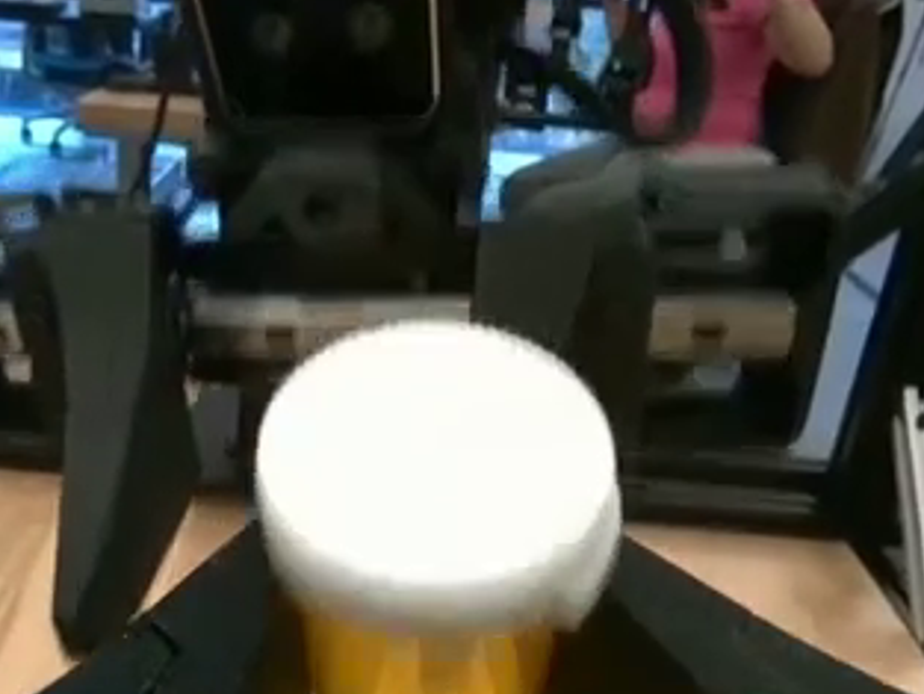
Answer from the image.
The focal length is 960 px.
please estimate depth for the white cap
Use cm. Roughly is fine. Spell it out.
Seven centimetres

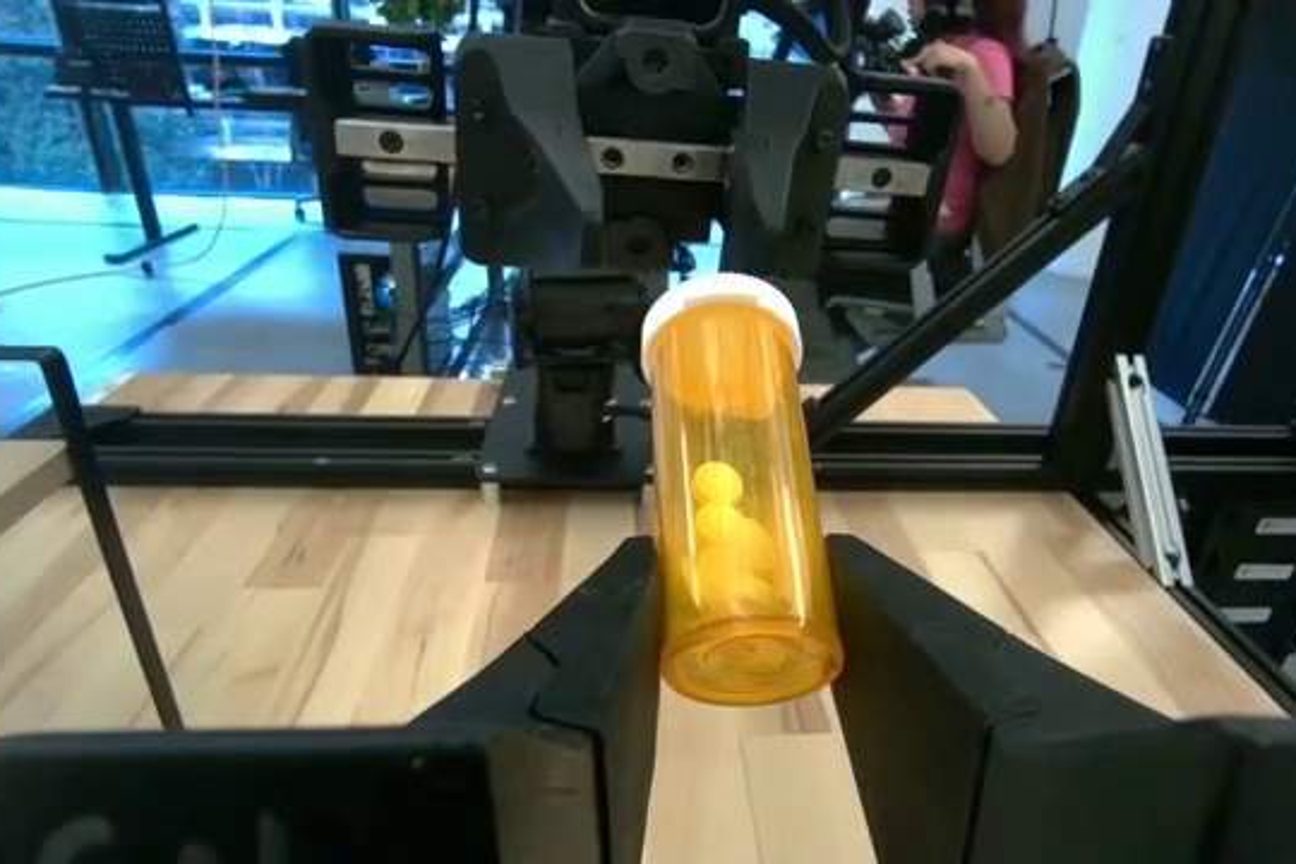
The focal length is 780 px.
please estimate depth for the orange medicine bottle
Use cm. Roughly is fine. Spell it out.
Nine centimetres

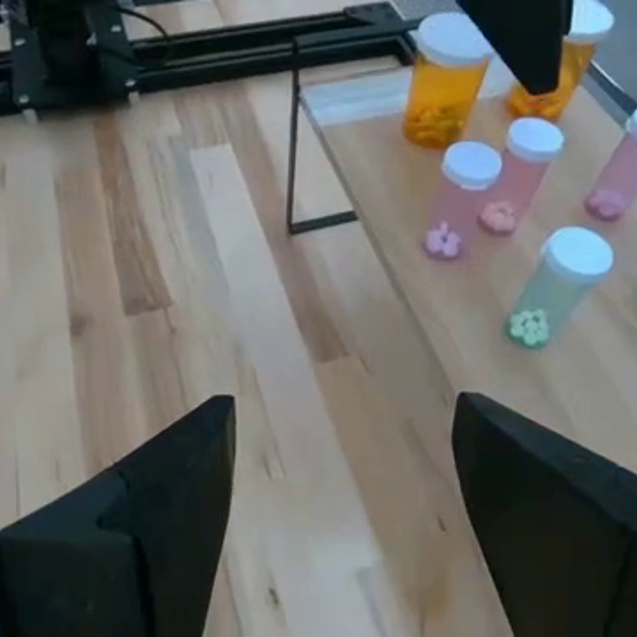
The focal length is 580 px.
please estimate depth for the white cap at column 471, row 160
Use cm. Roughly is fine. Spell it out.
Twenty-seven centimetres

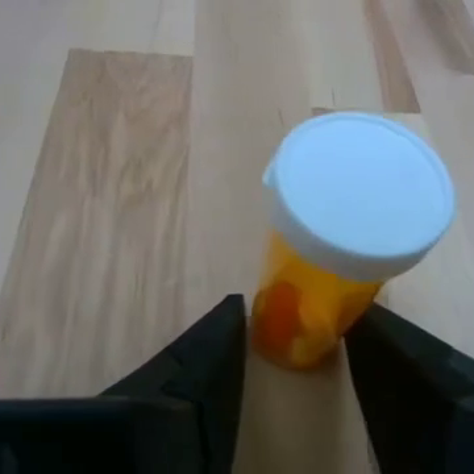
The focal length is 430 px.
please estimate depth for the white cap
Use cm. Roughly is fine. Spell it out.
Six centimetres

